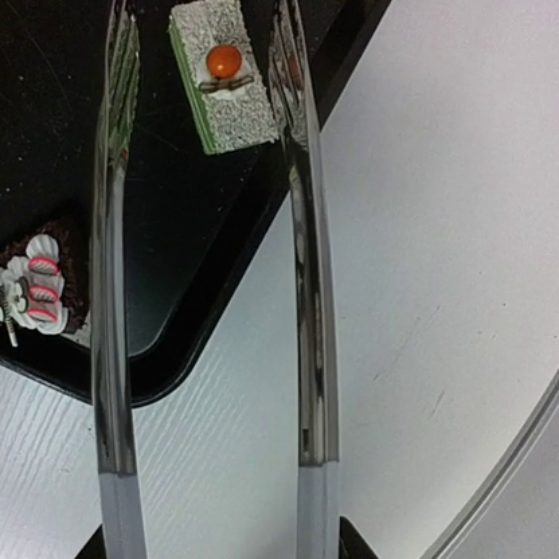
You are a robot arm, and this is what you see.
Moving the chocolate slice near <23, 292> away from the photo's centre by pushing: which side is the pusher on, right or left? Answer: right
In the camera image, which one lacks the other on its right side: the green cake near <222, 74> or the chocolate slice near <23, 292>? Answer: the green cake
